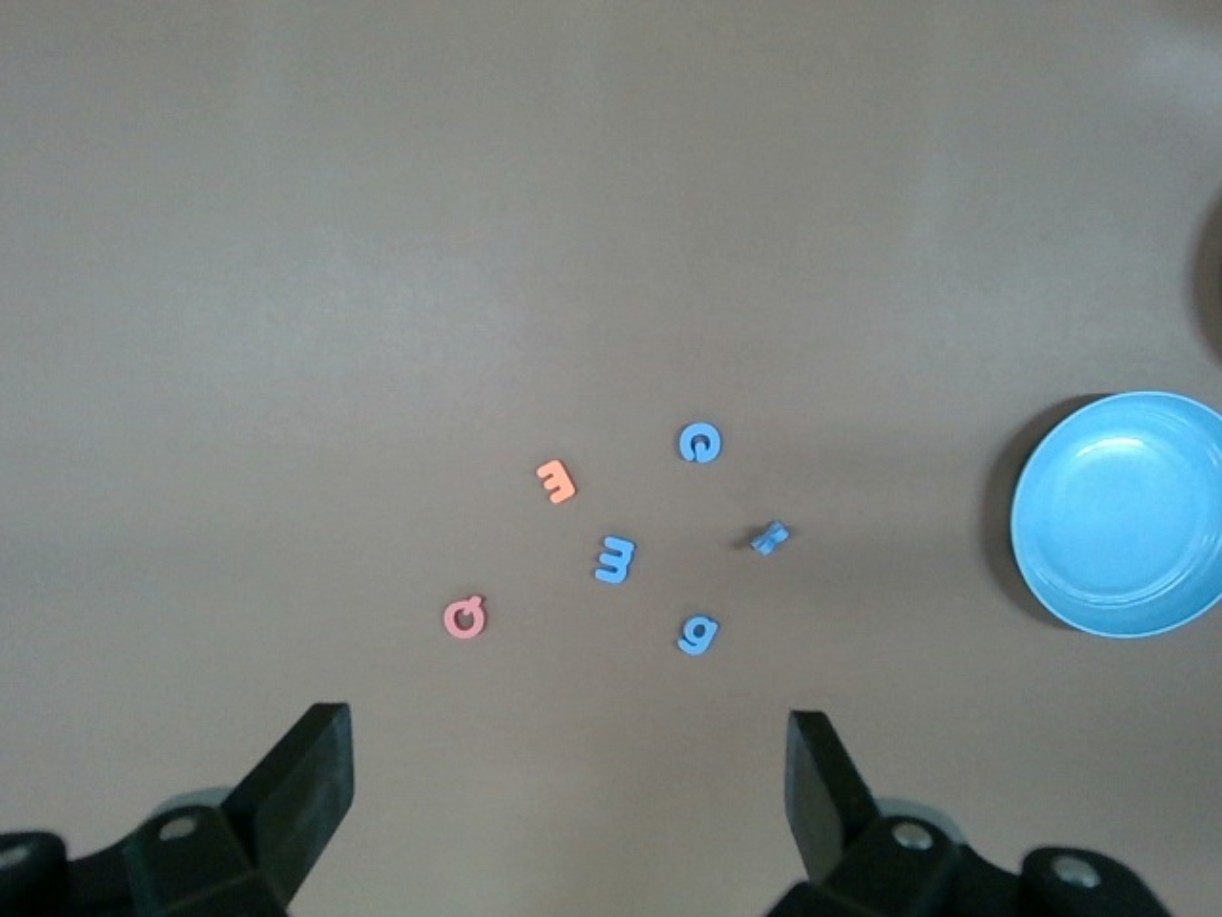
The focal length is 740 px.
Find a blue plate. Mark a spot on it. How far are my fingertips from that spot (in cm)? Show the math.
Where the fingertips would meet: at (570, 746), depth ≈ 16.4 cm
Blue plate: at (1117, 497), depth ≈ 60.0 cm
Forward = object depth - fingertip depth = 60.0 - 16.4 = 43.6 cm
Right of the fingertips ≈ 42.0 cm
Down from the fingertips ≈ -3.7 cm
Distance = sqrt(forward^2 + right^2 + down^2) = sqrt(43.6^2 + 42.0^2 + (-3.7)^2) = 60.7 cm
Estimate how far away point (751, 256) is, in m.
0.58
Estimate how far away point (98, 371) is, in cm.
58.9
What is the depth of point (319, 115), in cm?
56.6
